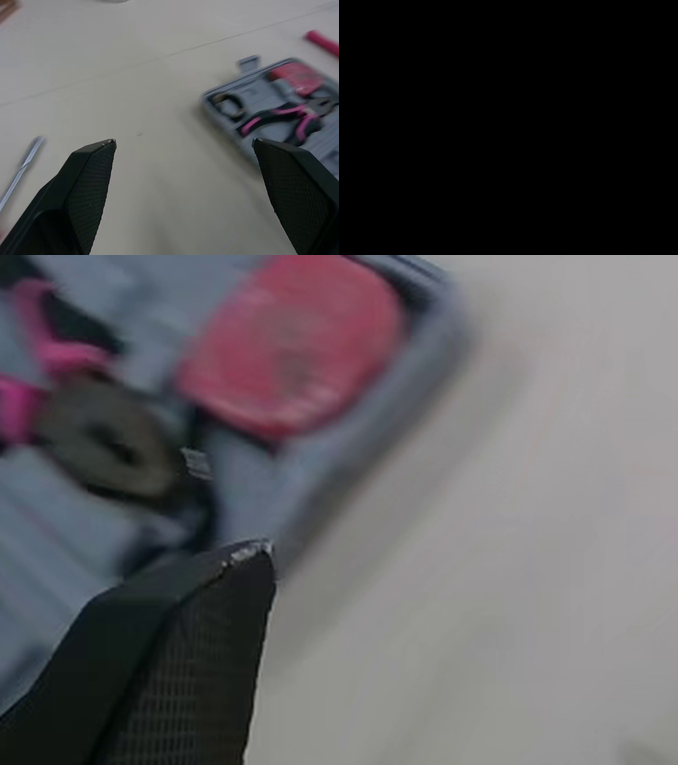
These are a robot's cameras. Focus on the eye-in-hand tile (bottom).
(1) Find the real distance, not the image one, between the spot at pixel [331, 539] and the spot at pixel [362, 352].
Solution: 48 mm
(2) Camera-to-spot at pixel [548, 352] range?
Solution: 234 mm
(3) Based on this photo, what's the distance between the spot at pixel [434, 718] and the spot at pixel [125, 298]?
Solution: 164 mm
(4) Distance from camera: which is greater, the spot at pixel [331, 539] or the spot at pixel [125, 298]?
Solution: The spot at pixel [125, 298]
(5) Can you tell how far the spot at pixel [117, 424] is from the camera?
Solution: 256 mm
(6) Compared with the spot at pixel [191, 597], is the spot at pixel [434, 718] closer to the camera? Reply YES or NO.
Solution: NO
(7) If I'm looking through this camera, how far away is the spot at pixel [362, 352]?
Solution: 229 mm
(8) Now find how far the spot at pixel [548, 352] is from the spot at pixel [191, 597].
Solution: 177 mm
